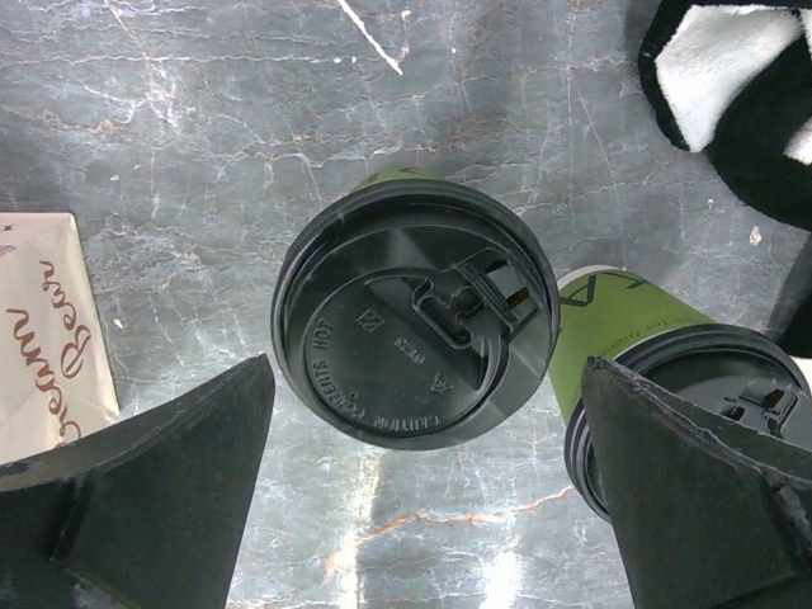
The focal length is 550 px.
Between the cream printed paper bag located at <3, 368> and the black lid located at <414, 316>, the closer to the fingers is the black lid.
